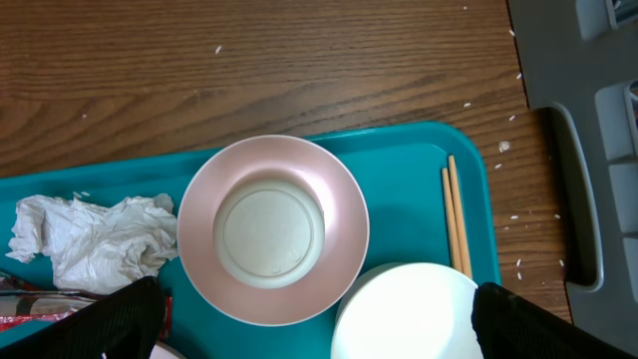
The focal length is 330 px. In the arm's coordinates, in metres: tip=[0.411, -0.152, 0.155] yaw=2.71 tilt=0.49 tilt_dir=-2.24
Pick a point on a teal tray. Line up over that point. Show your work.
Teal tray: at (393, 156)
Where the gripper would land: (300, 248)
Error right in the picture ≈ 0.079 m
Error up in the picture ≈ 0.058 m
Picture right, in the arm's axes = (cos(yaw), sin(yaw)) = (cos(2.71), sin(2.71)) = (-0.908, 0.418)
Picture up, in the arm's axes = (-sin(yaw), cos(yaw)) = (-0.418, -0.908)
Move = error right * picture right + error up * picture up = 0.079 * (-0.908, 0.418) + 0.058 * (-0.418, -0.908) = (-0.096, -0.020) m
New position = tip + move = (0.411, -0.152) + (-0.096, -0.020) = (0.315, -0.172) m
Length of the move = sqrt((-0.096)^2 + (-0.020)^2) = 0.098 m
Already lined up (within 0.02 m)? 0.098 >= 0.02, so no
